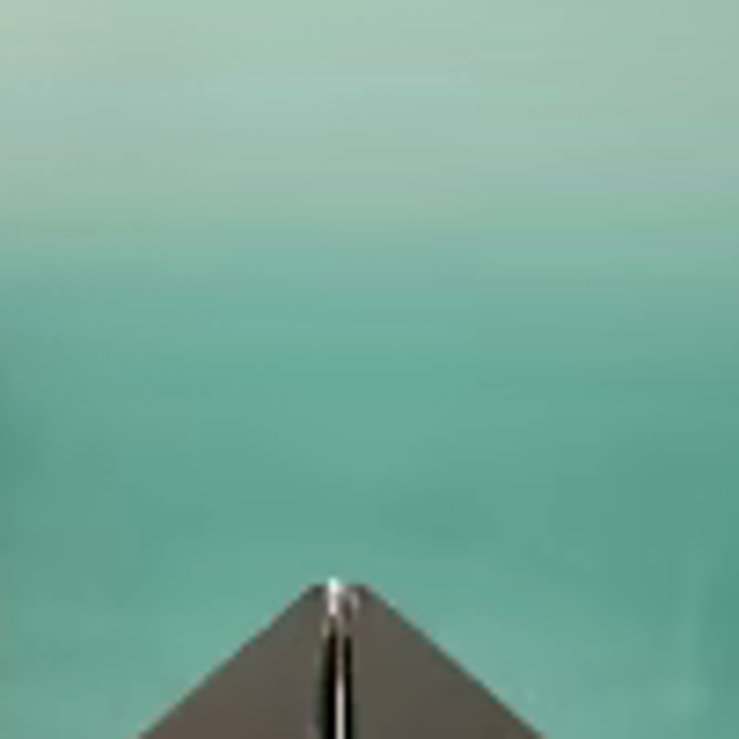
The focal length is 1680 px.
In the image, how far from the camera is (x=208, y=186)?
2.176 ft

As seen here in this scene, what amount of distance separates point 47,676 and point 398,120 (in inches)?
9.73

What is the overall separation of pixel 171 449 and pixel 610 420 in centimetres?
16.2

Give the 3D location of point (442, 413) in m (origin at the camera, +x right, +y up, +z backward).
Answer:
(0.025, -0.015, -0.585)

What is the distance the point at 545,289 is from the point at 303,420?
9.7 cm

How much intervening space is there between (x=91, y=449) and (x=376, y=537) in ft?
0.404

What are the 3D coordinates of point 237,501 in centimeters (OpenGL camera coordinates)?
(-4.7, -4.7, -59.7)

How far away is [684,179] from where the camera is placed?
0.595m

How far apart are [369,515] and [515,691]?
0.081 m

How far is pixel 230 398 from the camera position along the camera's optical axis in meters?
0.617

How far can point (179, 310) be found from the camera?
0.642 metres

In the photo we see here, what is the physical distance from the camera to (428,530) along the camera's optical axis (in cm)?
56.9

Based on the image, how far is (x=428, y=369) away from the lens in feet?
1.951

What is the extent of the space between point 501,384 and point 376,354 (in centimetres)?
4.9

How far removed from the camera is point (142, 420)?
0.625m

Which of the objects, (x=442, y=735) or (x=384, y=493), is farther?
(x=384, y=493)

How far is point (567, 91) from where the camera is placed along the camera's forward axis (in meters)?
0.627

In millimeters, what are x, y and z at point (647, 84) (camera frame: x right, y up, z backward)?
(100, 103, -617)

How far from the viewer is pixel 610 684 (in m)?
0.527

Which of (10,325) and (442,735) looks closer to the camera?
(442,735)
